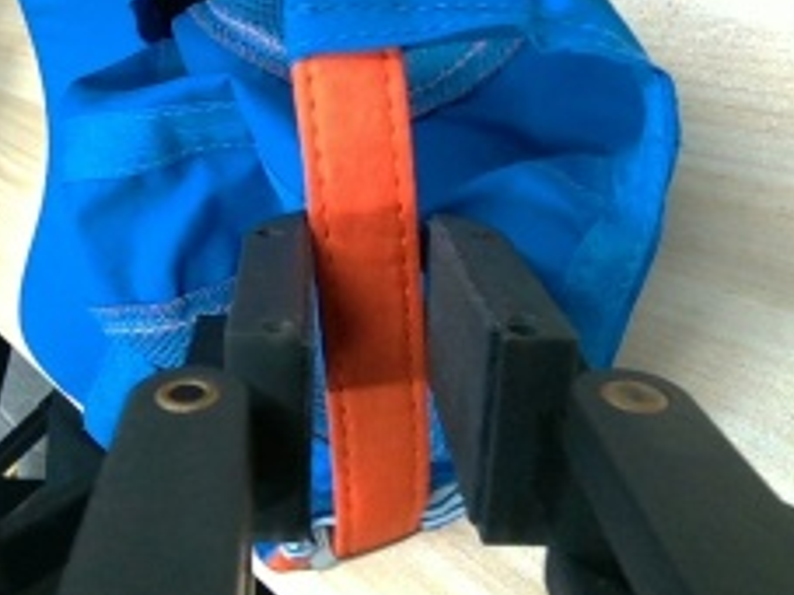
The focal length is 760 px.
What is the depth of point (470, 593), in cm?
16.7
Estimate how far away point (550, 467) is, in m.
0.076
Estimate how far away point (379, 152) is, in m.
0.108
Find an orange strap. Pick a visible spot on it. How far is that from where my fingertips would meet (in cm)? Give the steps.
Where the fingertips would meet: at (363, 271), depth ≈ 11.2 cm
Orange strap: at (358, 159), depth ≈ 10.8 cm
Ahead = object depth − fingertip depth = 10.8 − 11.2 = -0.4 cm
Right of the fingertips ≈ -0.1 cm
Down from the fingertips ≈ -1.6 cm
Distance = √(ahead² + right² + down²) = √((-0.4)² + (-0.1)² + (-1.6)²) = 1.7 cm
